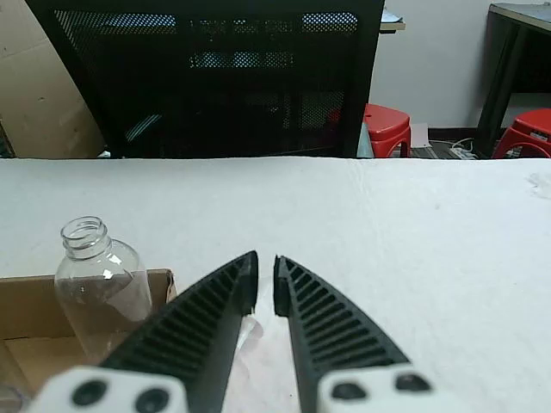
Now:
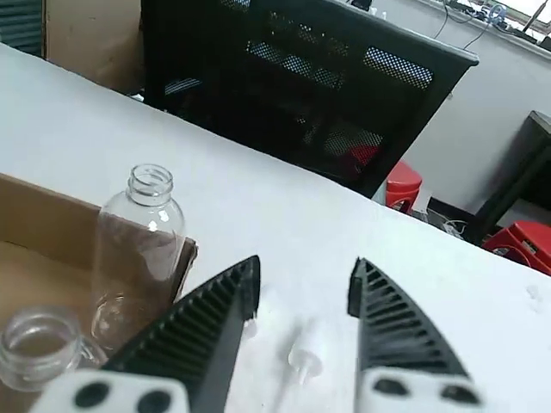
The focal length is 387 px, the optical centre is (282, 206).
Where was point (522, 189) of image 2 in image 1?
[511, 83]
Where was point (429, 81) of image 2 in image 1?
[355, 22]
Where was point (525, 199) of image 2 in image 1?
[518, 91]
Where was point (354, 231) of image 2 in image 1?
[339, 194]
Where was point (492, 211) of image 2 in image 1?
[492, 116]
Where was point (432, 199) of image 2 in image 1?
[430, 129]
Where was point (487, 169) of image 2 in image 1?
[470, 78]
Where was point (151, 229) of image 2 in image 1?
[107, 276]
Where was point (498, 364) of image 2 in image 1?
[520, 264]
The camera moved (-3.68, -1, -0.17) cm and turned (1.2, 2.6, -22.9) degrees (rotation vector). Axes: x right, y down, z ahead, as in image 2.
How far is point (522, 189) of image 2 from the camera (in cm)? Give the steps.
Match in image 1: (511, 83)
Lens distortion: small
Without the rotation = (511, 83) rotated by (-1.2, -2.6, 22.9) degrees = (514, 187)
Disparity in x = 514 − 522 = -8 px, too small to triangulate
Depth ≈ 204.9 cm
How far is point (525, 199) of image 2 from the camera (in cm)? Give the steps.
Match in image 1: (518, 91)
Lens distortion: small
Without the rotation = (518, 91) rotated by (-1.2, -2.6, 22.9) degrees = (518, 197)
Disparity in x = 518 − 525 = -7 px, too small to triangulate
Depth ≈ 210.4 cm
